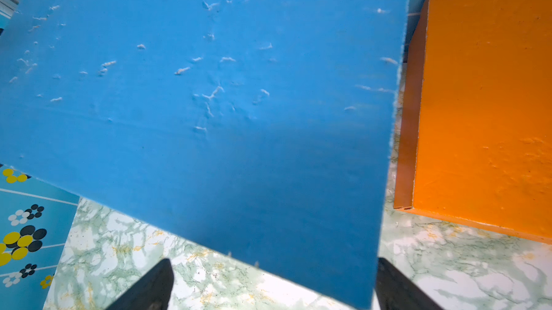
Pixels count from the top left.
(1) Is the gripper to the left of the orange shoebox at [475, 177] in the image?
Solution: yes
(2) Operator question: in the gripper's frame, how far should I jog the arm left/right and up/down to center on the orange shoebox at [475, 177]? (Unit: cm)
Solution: 25 right, 5 down
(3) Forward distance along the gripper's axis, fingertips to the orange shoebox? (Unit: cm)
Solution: 16
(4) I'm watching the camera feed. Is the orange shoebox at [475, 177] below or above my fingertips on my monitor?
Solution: above
